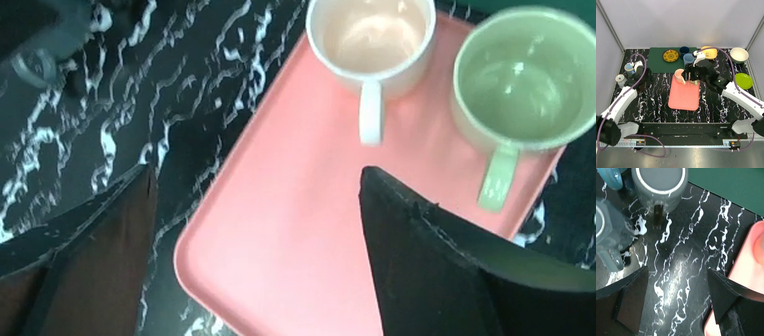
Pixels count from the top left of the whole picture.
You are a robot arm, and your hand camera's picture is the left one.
teleop check: sideways distance from claw to the pink tray seen at 284,271? Answer in m.
0.019 to the right
teleop check: sideways distance from claw to the pink mug seen at 370,33? Answer in m.
0.096 to the right
teleop check: sideways distance from claw to the upright green mug seen at 531,77? Answer in m.
0.204 to the right
